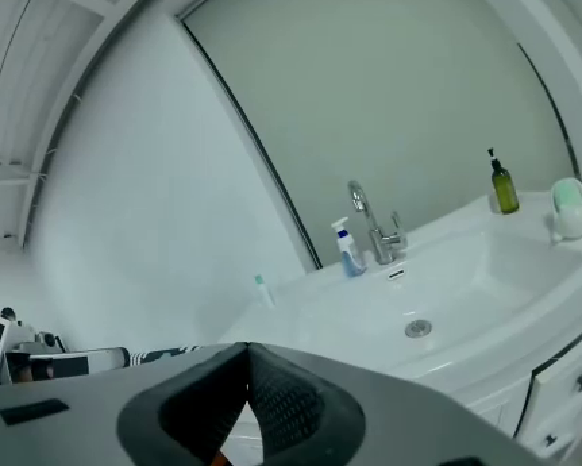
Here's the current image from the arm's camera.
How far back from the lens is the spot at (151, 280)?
0.882 m
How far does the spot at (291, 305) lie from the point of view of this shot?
0.615 m
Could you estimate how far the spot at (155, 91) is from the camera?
0.755 m
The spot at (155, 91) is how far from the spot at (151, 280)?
0.977 m
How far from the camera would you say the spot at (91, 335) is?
1.172 m
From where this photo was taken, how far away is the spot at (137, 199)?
0.845 m
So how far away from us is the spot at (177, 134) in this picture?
0.755 m
